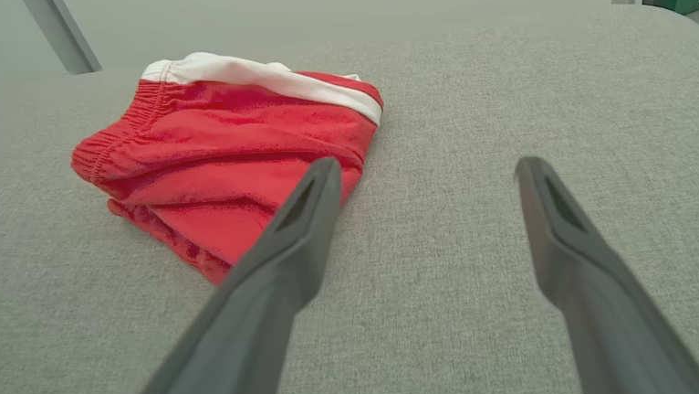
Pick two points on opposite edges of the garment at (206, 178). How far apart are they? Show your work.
True size ≈ 12.3 cm
Opposite edges: (155, 237), (301, 72)
Size in the image = √((301 - 155)² + (237 - 72)²) = 220 px
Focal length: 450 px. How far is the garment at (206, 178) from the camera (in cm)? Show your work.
Distance from the camera = focal length · true size / size in the image = 450 · 12.3 / 220 = 25.2 cm
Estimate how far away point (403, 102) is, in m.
0.33
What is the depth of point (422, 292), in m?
0.21
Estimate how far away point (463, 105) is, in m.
0.32
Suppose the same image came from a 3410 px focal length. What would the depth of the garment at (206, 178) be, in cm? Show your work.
Distance from the camera = focal length · true size / size in the image = 3410 · 12.3 / 220 = 190.7 cm
